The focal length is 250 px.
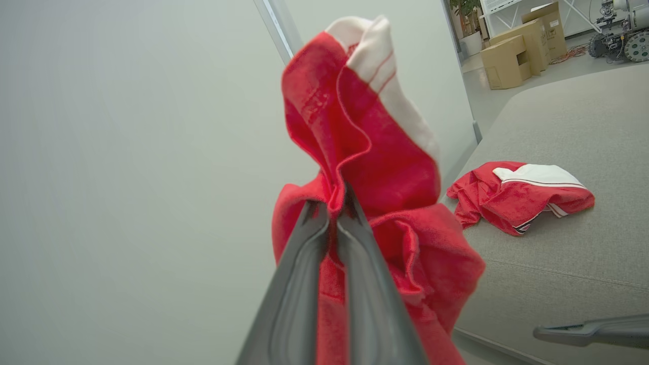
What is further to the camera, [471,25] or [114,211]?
[471,25]

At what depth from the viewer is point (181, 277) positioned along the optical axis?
47.5cm

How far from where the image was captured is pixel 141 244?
434mm

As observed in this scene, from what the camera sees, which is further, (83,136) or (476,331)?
(476,331)

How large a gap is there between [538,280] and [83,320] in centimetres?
75.7

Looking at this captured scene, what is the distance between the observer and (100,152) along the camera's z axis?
1.296ft

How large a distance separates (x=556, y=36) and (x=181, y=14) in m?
3.219

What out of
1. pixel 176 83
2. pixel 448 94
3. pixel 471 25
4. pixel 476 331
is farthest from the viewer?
pixel 471 25

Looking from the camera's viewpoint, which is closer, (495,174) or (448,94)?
(495,174)

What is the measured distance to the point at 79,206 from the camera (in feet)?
1.241

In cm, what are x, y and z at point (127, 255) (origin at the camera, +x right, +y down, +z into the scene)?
(-34.7, 14.3, 42.0)

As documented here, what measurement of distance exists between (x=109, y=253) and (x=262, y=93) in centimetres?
44.2

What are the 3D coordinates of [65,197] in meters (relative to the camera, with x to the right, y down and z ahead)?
(-0.407, 0.036, 0.366)

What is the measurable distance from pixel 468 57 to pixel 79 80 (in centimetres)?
511.0

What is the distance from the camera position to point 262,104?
59.5 centimetres

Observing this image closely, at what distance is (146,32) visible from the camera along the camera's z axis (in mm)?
433

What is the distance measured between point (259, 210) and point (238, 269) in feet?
0.454

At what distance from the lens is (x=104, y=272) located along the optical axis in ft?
1.308

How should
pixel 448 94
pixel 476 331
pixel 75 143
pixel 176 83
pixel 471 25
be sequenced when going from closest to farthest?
pixel 75 143 < pixel 176 83 < pixel 476 331 < pixel 448 94 < pixel 471 25

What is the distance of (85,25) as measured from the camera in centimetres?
37.6

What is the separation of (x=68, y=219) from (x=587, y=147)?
1.053m

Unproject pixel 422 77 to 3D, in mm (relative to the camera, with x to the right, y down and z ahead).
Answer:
(408, -405, 1022)

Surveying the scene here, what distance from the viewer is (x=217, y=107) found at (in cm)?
52.6
